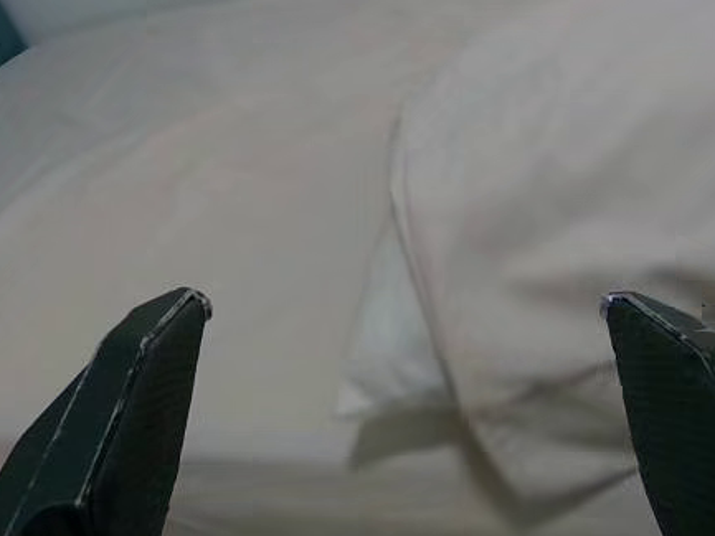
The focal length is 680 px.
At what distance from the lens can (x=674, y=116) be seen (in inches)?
10.60

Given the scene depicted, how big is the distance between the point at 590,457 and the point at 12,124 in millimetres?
882

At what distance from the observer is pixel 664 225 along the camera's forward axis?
0.258 m

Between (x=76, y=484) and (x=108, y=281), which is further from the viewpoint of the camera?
(x=108, y=281)

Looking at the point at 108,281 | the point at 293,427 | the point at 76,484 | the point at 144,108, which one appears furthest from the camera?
the point at 144,108

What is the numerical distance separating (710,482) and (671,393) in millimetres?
13

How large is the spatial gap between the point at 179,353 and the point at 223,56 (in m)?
0.829

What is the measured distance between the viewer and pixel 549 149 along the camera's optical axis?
0.291 m

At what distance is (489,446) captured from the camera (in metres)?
0.287

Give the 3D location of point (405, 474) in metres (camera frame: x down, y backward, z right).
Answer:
(0.103, -0.345, 0.024)

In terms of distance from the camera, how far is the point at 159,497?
89mm

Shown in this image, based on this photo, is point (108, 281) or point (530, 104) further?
point (108, 281)

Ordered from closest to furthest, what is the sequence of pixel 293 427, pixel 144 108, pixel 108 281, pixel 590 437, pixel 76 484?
pixel 76 484 → pixel 590 437 → pixel 293 427 → pixel 108 281 → pixel 144 108

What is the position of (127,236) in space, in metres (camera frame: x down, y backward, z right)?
(-0.028, -0.600, -0.203)

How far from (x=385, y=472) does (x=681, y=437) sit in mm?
275

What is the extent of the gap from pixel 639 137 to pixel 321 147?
0.379 meters

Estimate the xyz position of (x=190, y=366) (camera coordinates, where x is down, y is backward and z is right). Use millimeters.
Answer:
(15, -105, -26)

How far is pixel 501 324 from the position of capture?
11.05 inches

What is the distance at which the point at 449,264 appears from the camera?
0.291 metres

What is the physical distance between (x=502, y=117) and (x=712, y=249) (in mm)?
117

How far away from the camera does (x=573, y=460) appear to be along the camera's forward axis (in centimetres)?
28.9

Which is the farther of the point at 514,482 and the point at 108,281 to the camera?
the point at 108,281

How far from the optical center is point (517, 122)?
1.033 feet
